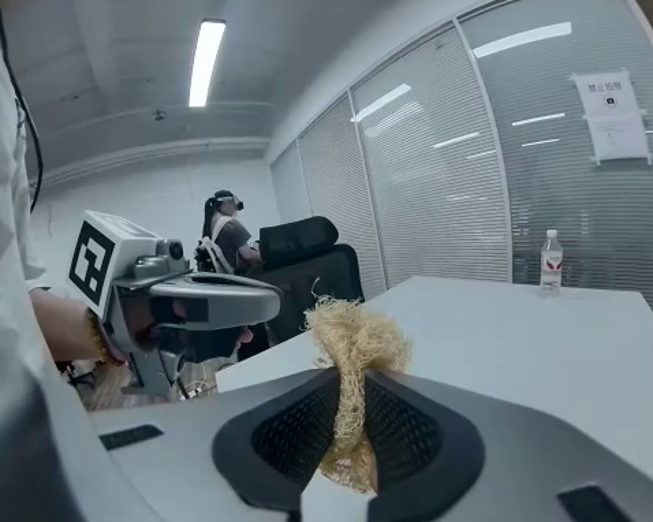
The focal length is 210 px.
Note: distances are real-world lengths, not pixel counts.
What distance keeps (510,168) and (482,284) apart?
2.224ft

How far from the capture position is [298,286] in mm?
740

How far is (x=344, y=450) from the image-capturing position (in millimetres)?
86

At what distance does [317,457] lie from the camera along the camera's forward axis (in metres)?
0.08

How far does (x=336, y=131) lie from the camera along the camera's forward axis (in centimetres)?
167.8

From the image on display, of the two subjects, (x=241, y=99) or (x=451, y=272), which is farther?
(x=241, y=99)

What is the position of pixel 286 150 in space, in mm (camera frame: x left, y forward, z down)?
(524, 2438, -1361)

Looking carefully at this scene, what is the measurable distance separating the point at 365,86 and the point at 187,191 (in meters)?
2.53

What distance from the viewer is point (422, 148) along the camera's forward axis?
1.11m

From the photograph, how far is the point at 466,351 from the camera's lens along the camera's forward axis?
0.33 meters

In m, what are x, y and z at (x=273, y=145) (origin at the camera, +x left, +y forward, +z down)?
(0.748, 2.658, -1.572)

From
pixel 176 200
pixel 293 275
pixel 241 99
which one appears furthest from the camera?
pixel 176 200

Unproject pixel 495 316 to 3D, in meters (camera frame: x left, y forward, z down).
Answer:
(-0.420, 0.403, 0.137)

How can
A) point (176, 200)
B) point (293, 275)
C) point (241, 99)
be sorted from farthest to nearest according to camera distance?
1. point (176, 200)
2. point (241, 99)
3. point (293, 275)

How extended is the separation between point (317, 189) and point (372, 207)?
30.27 inches

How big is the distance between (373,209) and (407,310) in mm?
1143

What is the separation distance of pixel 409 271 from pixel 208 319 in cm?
148.2

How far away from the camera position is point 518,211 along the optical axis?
0.76 metres

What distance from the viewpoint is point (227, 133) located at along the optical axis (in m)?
2.46

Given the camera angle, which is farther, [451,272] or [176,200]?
[176,200]

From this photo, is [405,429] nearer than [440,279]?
Yes

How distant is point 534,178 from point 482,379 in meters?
1.03

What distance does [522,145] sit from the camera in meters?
0.66
